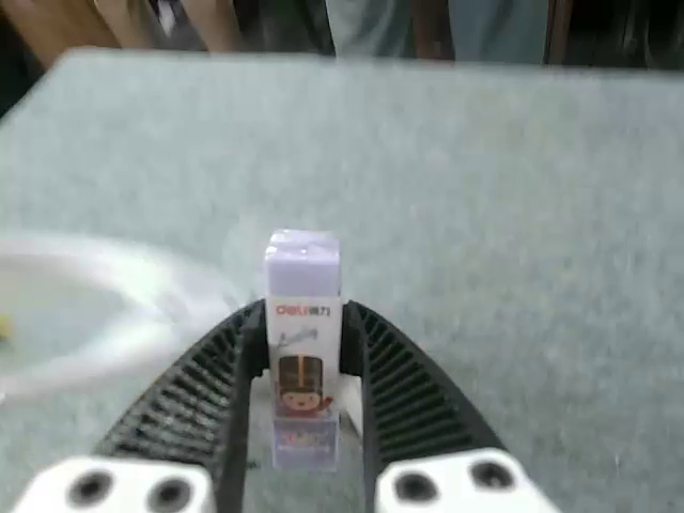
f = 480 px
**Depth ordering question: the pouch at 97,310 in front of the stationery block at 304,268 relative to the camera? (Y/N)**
N

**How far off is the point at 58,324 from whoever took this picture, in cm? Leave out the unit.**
40.3

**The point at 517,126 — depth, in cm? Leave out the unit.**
41.1

